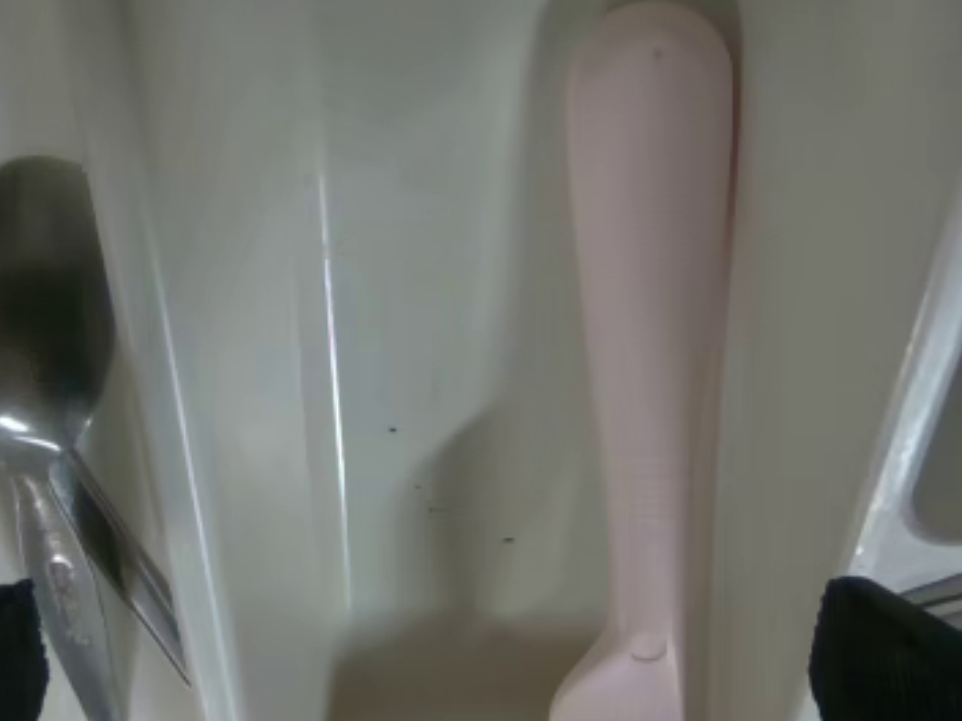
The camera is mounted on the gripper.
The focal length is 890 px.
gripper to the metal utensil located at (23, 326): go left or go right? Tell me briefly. Left for the metal utensil located at (23, 326).
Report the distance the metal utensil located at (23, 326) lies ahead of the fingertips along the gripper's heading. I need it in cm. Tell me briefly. That'd be 4.8 centimetres.
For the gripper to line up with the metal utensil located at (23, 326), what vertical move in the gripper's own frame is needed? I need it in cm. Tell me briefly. That's 1.2 centimetres up, gripper frame.
